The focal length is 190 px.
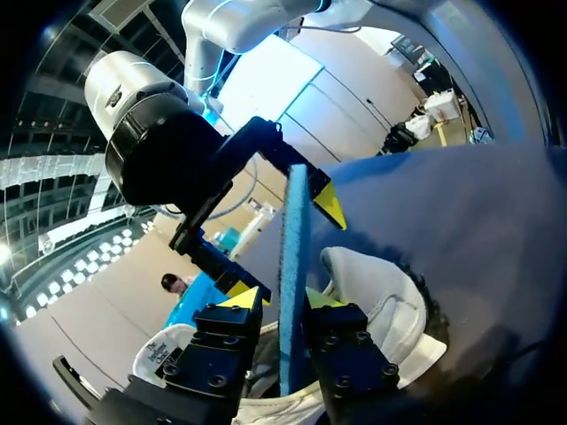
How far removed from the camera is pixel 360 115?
1.899 meters

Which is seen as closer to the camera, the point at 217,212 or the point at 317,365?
the point at 317,365

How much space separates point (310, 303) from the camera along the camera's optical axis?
89 millimetres

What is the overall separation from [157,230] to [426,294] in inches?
124.86

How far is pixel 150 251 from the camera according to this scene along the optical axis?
217.1 cm

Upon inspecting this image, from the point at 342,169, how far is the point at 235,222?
193.9 cm

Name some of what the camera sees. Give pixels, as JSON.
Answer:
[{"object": "insole", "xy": [292, 266]}]

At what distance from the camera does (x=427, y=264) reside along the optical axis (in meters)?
0.148

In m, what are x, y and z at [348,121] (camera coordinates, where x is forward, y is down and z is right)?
(1.914, -1.125, 0.785)

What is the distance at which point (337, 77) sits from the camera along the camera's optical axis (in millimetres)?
1744

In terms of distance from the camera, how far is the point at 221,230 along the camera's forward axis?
7.800 ft

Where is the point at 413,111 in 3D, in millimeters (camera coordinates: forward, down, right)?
(1810, -1466, 1816)

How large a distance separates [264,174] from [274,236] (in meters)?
1.556

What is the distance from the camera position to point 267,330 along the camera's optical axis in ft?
0.429

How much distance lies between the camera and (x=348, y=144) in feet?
6.591

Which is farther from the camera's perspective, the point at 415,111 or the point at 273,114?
the point at 415,111

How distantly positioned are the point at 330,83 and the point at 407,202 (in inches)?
88.31

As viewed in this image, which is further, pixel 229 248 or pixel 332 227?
pixel 229 248
